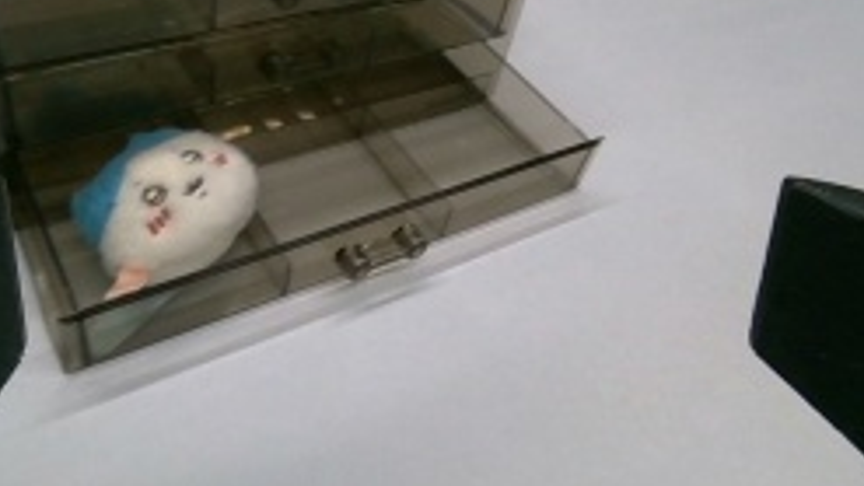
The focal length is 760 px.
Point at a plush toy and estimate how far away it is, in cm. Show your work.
Position in the image: (166, 204)
Edges: (84, 237), (252, 167)
Apparent size = √((252 − 84)² + (237 − 167)²) = 182 px
Actual size ≈ 6.1 cm
Depth = focal length × actual size ÷ apparent size = 760 × 6.1 ÷ 182 = 25.5 cm
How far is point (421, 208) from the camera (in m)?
0.280
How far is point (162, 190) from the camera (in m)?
0.252
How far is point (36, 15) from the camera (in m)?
0.231
